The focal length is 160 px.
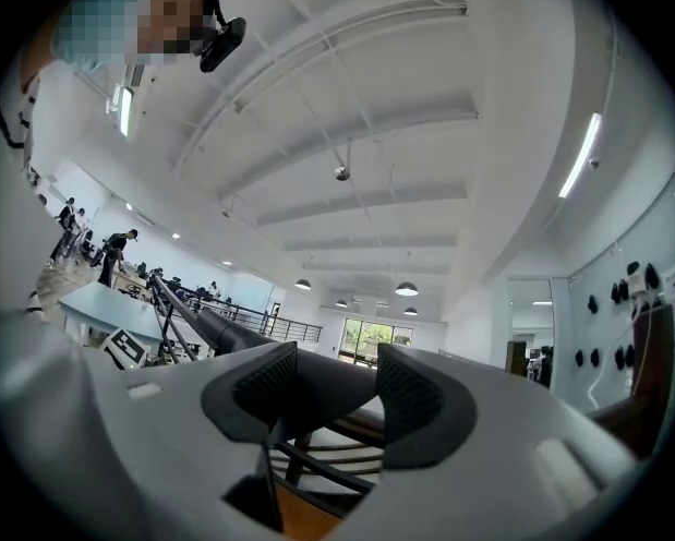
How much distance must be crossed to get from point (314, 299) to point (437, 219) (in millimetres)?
5791

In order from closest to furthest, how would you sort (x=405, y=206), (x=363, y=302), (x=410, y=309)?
(x=405, y=206) < (x=410, y=309) < (x=363, y=302)

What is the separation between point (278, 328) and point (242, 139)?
6564mm

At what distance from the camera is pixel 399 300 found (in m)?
7.293

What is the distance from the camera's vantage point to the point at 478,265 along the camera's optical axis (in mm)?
2566

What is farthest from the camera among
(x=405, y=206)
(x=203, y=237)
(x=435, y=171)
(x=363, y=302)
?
(x=363, y=302)

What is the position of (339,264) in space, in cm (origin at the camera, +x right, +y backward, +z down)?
(8.7, -668.2, -24.5)

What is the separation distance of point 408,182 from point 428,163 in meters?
0.603

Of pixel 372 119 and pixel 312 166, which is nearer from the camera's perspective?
pixel 372 119

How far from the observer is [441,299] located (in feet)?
21.503

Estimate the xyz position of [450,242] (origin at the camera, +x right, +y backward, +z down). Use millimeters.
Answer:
(3196, -4096, -758)

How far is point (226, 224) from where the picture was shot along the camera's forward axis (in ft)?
16.441

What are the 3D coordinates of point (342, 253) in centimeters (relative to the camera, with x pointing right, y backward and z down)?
(19.6, -593.7, -61.4)

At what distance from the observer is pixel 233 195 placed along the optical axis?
4101 millimetres

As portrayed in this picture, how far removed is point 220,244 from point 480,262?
23.543ft

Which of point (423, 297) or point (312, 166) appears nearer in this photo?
point (312, 166)

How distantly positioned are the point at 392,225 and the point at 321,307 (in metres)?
4.984

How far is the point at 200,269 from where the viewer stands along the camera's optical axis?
5.388 meters

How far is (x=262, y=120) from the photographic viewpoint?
82.03 inches

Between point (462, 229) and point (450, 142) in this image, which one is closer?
point (450, 142)

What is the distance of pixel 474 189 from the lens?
91.12 inches

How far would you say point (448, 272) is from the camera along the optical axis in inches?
205.16

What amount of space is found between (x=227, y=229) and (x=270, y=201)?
7.232 feet
